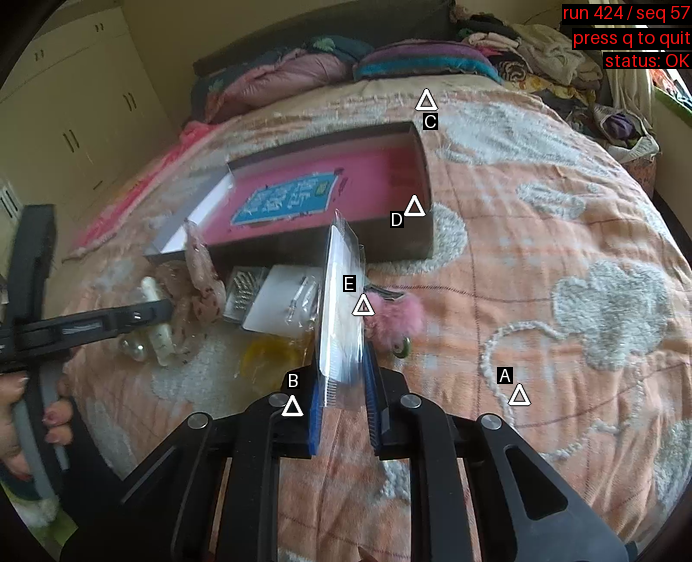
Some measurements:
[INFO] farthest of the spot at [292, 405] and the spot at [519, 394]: The spot at [519, 394].
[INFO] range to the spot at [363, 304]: 143 millimetres.
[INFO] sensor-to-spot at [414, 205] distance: 223 millimetres.
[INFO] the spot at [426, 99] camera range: 499 millimetres.
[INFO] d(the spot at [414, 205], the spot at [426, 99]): 482 millimetres.
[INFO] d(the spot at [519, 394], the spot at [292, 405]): 121 millimetres.
